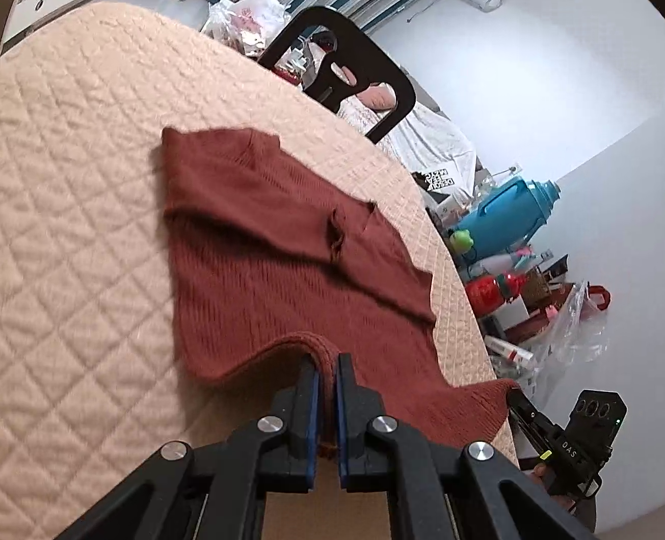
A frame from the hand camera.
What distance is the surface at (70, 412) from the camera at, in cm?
10.3 centimeters
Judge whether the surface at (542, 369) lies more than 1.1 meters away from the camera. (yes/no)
no
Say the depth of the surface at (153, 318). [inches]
6.6 inches
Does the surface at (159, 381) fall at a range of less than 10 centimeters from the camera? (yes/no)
no
